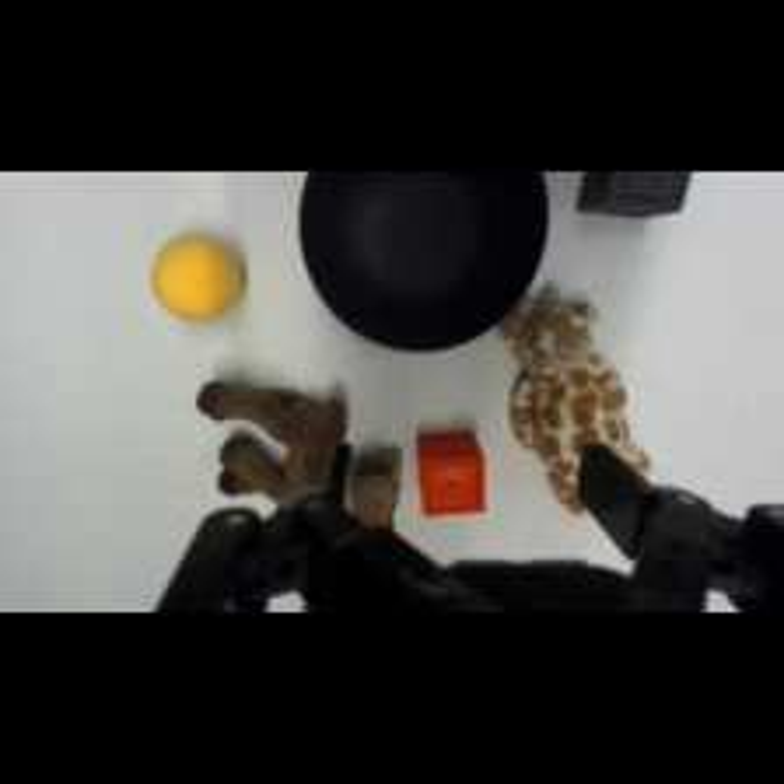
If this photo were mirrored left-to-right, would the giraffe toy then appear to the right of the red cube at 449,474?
No

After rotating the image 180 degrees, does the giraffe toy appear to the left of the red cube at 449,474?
Yes

